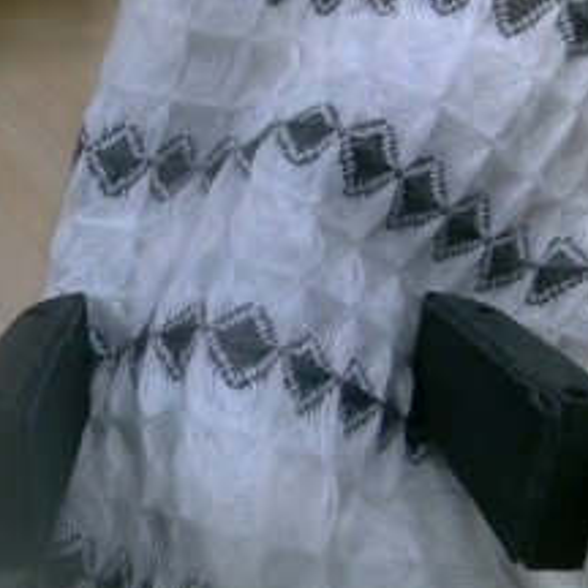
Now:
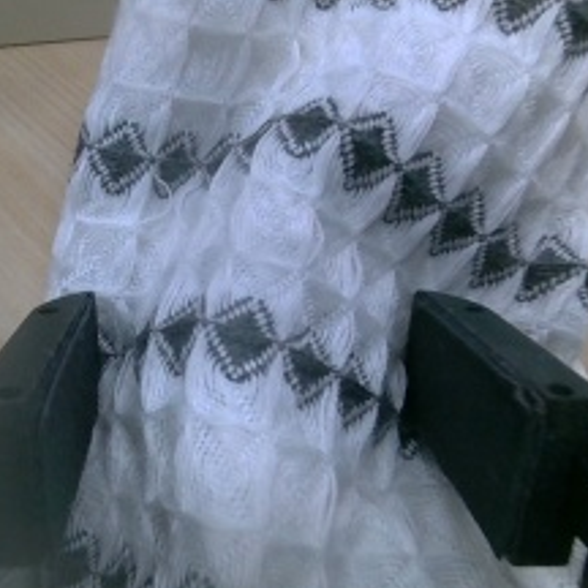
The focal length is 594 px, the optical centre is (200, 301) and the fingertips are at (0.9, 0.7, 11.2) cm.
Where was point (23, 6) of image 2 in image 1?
[40, 17]
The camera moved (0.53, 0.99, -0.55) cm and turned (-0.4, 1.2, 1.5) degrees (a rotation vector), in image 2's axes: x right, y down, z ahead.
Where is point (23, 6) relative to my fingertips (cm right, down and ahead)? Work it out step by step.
Same point in image 1: (40, 17)
Lens distortion: small
Without the rotation = (40, 17) rotated by (0.4, -1.2, -1.5) degrees = (18, 15)
Shift in y = 15 - 6 = 9 px, too small to triangulate
Estimated depth ~ 16.7 cm
Right of the camera = (x - centre x) * depth / focal length = (23 - 200) * 16.7 / 594 = -5.0 cm
Down from the camera = (y - centre y) * depth / focal length = (6 - 301) * 16.7 / 594 = -8.3 cm
From the fingertips = (right, down, depth) - fingertips = (-5.0, -8.3, 16.7) - (0.9, 0.7, 11.2) = (-5.9, -9.0, 5.5) cm
Would closing now pinch that exact spot? no
